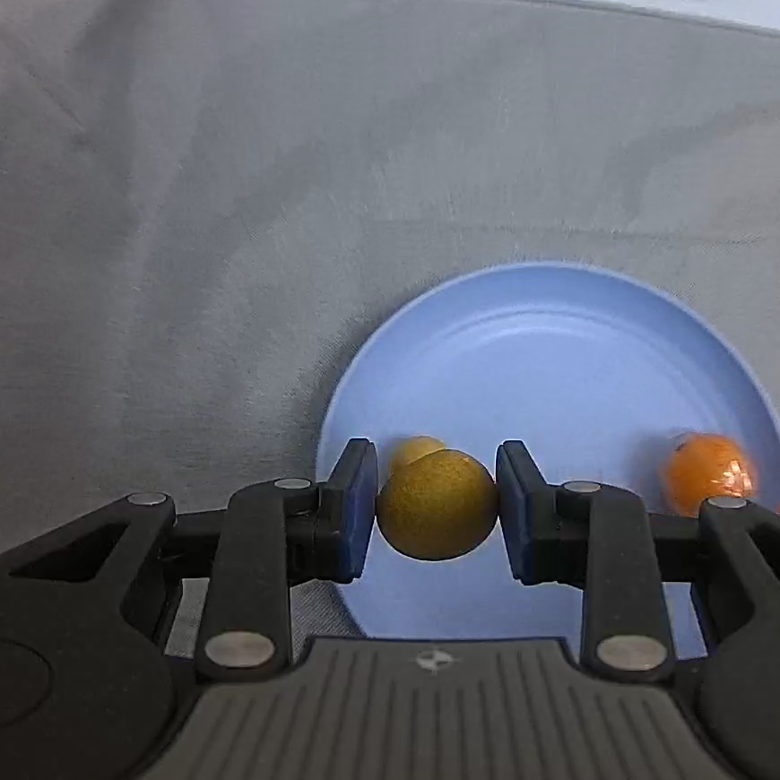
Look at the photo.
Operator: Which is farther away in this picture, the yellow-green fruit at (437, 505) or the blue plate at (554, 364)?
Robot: The blue plate is more distant.
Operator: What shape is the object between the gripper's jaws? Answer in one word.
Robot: Round
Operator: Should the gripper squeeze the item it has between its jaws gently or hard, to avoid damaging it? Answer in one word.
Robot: Gently
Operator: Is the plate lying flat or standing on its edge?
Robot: The plate is lying flat.
